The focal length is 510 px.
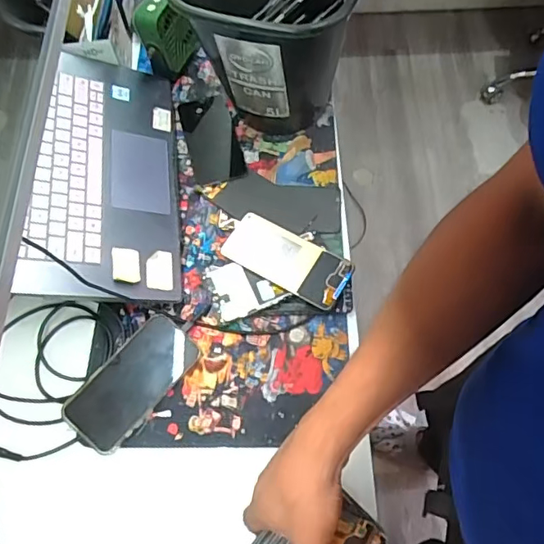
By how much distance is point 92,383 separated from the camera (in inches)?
22.19

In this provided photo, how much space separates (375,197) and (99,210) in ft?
4.179

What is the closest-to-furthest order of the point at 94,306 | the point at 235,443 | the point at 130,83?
the point at 235,443 → the point at 94,306 → the point at 130,83

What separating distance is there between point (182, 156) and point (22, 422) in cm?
38.5

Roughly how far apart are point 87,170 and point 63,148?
4.0 cm

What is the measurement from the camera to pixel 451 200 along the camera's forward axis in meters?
1.789

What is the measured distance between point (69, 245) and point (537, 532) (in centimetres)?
50.7

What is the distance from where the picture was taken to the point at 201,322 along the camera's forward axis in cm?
61.6

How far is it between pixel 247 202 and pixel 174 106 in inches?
8.32

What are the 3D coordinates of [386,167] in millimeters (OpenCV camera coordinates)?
(386, -352, 1710)

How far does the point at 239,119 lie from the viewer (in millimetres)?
741

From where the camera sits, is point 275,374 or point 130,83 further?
point 130,83

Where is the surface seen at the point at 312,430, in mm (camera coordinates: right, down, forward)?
(32, 122, 398)

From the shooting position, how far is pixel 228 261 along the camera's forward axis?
2.071 feet

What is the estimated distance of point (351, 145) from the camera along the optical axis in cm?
165.3

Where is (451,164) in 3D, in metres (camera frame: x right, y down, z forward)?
(0.631, -0.378, 1.770)

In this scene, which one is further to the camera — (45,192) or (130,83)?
(130,83)

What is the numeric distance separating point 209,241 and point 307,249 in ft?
0.424

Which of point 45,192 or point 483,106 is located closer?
point 45,192

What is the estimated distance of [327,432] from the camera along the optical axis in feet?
1.284

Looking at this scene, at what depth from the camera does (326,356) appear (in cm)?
59.3

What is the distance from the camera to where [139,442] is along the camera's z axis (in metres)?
0.562

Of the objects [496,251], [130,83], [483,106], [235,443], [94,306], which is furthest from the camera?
[483,106]
